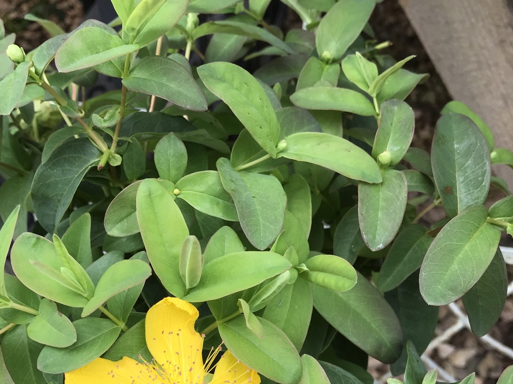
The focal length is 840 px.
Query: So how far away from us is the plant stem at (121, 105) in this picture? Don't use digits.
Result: Twenty-nine centimetres
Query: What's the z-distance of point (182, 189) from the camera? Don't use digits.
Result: Twenty-eight centimetres
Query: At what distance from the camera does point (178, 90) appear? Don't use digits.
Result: Twenty-seven centimetres
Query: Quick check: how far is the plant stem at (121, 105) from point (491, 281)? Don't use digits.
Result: Fifteen centimetres
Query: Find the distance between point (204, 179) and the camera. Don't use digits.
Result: Twenty-eight centimetres
